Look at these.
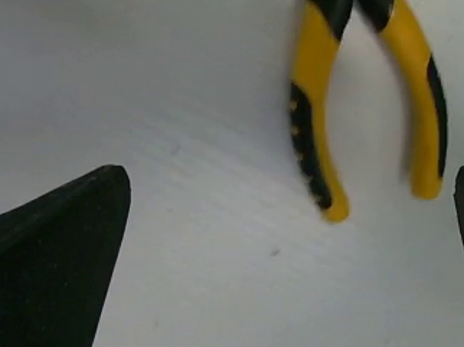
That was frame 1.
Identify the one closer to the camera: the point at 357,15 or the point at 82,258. The point at 82,258
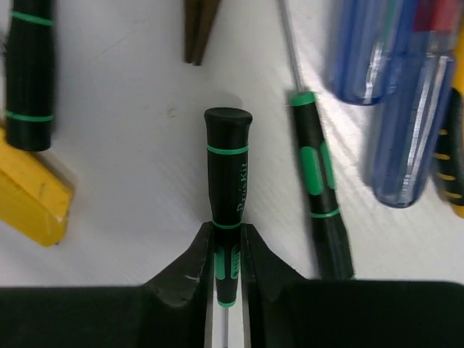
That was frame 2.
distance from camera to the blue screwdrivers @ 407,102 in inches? 4.5 inches
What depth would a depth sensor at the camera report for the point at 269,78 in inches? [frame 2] 4.9 inches
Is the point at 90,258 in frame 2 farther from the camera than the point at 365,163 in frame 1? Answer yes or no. No
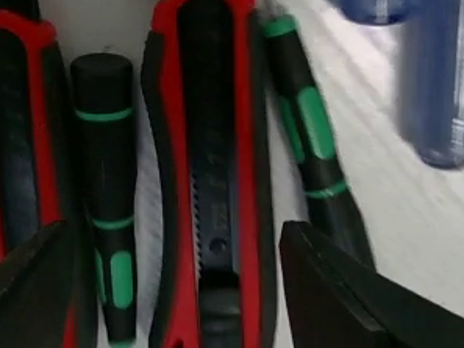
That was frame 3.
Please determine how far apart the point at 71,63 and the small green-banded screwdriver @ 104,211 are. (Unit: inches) 1.7 inches
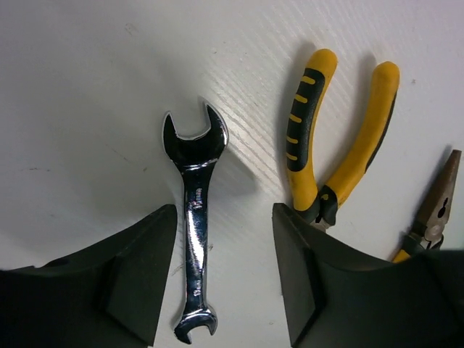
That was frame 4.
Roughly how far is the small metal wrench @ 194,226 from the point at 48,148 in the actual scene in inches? 3.1 inches
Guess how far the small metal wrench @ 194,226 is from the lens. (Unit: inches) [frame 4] 6.1 inches
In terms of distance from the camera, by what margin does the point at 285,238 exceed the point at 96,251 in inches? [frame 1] 3.6 inches
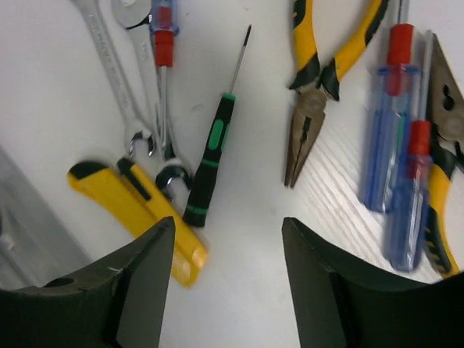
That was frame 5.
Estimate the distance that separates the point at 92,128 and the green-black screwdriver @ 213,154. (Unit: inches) 3.9 inches
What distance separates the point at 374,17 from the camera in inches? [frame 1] 7.0 inches
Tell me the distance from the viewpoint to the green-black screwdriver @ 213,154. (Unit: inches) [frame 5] 8.5 inches
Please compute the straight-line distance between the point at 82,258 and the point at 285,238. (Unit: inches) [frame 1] 4.5 inches
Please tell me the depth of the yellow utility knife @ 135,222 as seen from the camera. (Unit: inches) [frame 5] 9.1 inches
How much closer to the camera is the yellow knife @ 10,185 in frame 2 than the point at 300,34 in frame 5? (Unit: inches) 2.3 inches
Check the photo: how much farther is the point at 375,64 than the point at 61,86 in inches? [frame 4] 1.4 inches
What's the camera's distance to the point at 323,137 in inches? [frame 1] 7.8 inches
